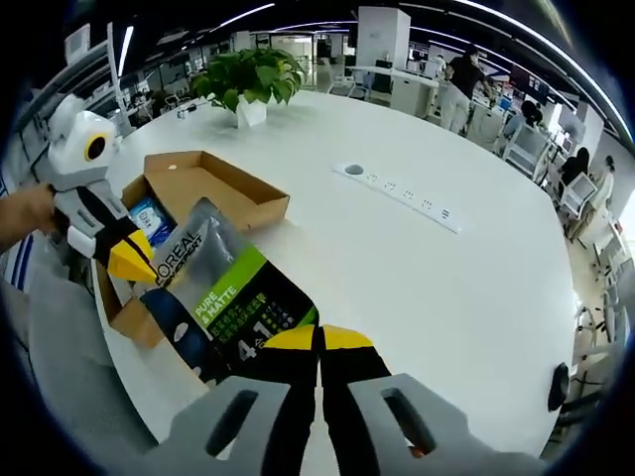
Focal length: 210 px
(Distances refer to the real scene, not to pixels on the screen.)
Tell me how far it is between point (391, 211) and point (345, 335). Estimated: 30.1 centimeters.
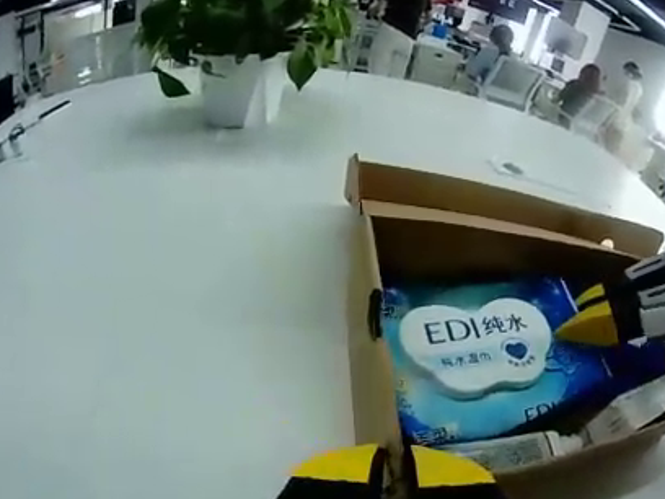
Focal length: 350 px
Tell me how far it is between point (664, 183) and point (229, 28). Estimated: 455.2 centimeters.
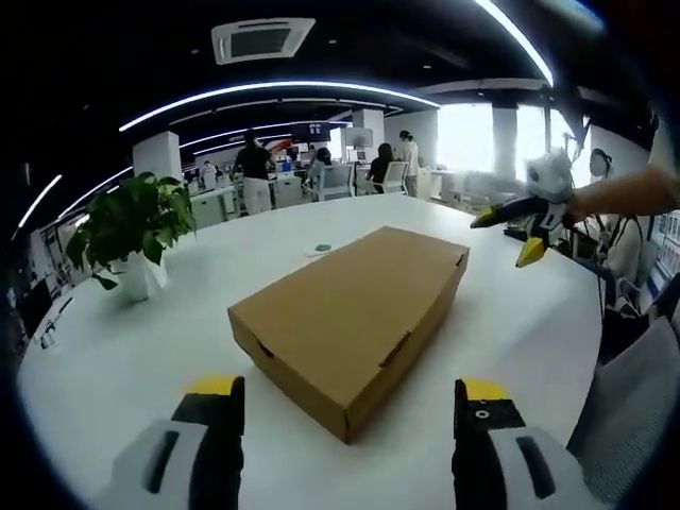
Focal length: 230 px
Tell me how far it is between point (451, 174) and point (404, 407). Estimated: 457.2 centimeters.
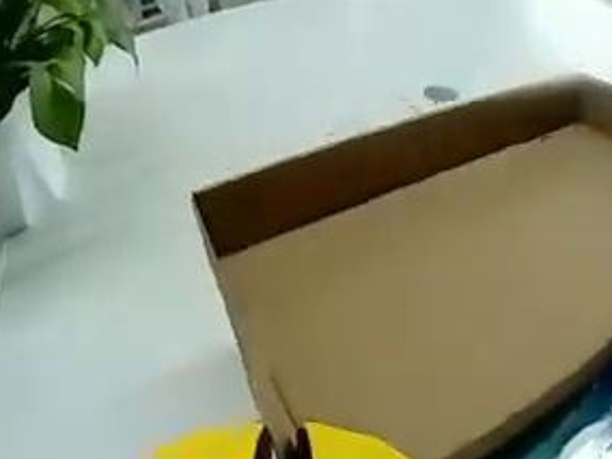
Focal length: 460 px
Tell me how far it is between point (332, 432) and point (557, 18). Estimated: 88.8 centimeters.
